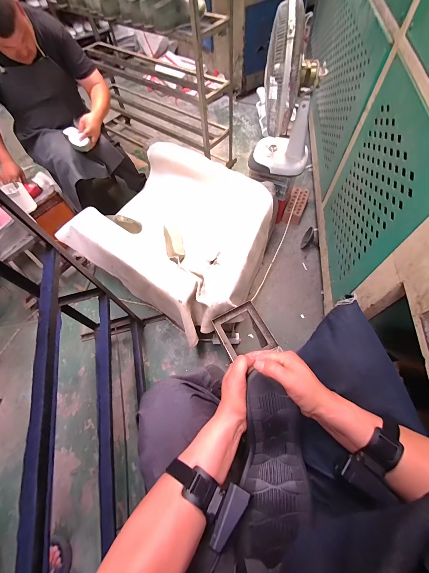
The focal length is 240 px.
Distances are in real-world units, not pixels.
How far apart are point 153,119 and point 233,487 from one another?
2335mm

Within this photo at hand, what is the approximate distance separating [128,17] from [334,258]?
146.6 cm

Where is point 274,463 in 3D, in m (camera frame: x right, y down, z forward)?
(0.093, 0.275, 0.374)

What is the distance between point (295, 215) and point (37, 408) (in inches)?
56.20

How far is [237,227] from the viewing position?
119.4cm

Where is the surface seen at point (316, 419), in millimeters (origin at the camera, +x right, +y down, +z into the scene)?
(155, 201, 365)

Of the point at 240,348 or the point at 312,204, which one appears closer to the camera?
the point at 240,348

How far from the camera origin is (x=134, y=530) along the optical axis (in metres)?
0.29

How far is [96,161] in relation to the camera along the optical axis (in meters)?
1.26

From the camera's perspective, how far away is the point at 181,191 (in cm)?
137.9

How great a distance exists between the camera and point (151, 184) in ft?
4.58

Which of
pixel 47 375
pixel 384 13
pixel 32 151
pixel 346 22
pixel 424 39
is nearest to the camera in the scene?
pixel 47 375

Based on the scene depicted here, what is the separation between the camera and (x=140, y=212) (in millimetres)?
1372

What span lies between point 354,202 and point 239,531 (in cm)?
102.7

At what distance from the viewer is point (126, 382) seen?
113.4cm

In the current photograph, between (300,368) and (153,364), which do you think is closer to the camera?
(300,368)

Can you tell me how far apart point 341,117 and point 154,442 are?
1449 mm

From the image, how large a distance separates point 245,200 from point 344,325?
39.36 inches

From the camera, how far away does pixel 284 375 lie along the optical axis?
1.152ft

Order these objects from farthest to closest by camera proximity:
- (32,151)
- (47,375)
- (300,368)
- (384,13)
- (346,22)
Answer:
(32,151) > (346,22) > (384,13) > (47,375) > (300,368)

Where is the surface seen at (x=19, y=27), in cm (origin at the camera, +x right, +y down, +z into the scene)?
(-76.4, -101.4, 94.4)

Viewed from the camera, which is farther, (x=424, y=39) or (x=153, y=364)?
(x=153, y=364)

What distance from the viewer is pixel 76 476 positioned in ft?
3.23
